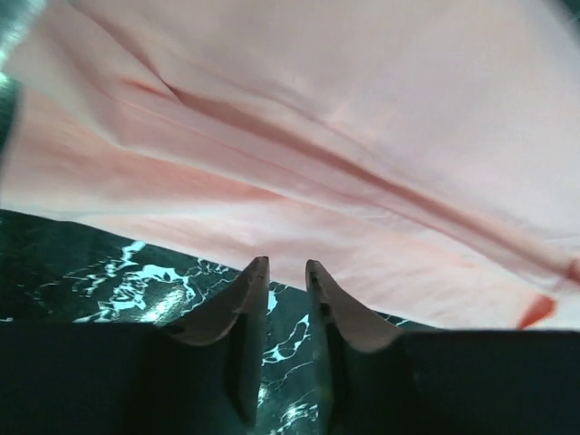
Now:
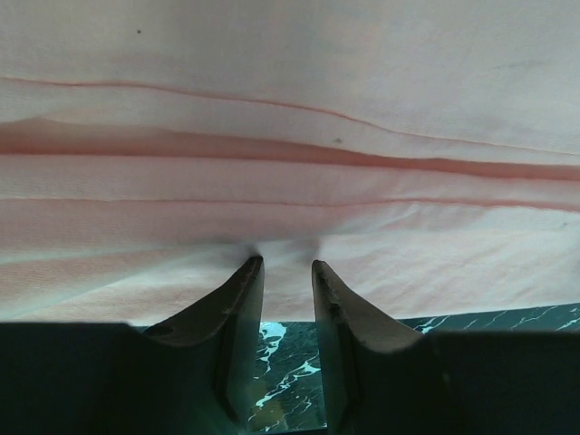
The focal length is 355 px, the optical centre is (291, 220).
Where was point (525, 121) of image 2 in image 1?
[454, 181]
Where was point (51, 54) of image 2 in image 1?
[254, 75]
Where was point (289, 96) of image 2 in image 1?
[345, 129]
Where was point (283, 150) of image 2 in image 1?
[330, 158]
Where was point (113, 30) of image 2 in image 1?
[285, 74]
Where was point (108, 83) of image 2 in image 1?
[269, 96]
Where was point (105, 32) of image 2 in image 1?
[281, 73]
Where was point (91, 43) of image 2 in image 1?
[273, 76]
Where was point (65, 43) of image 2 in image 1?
[263, 73]
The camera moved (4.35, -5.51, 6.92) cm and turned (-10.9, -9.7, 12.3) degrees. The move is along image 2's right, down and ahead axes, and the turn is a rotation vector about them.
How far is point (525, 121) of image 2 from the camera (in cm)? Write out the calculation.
In image 1: (454, 181)
Lens distortion: small
Without the rotation = (454, 181) rotated by (10.9, 9.7, -12.3) degrees = (522, 56)
Disparity in y = 56 - 121 = -65 px
Pixels from centre = 56 - 220 = -164 px
Depth = (focal length · move down - pixels from centre · move ahead) / disparity = (355 · (-5.51) - (-164) · 6.92) / (-65) = (-1956.05 - (-1134.88)) / (-65) = -821.17 / (-65) = 12.6 cm
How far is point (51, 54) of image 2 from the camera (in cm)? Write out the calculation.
In image 1: (254, 75)
Lens distortion: small
Without the rotation = (254, 75) rotated by (10.9, 9.7, -12.3) degrees = (273, -3)
Disparity in x = 273 - 51 = 222 px
Pixels from centre = 273 - 291 = -18 px
Depth = (focal length · move right - pixels from centre · move ahead) / disparity = (355 · 4.35 - (-18) · 6.92) / 222 = (1544.25 - (-124.56)) / 222 = 1668.81 / 222 = 7.5 cm
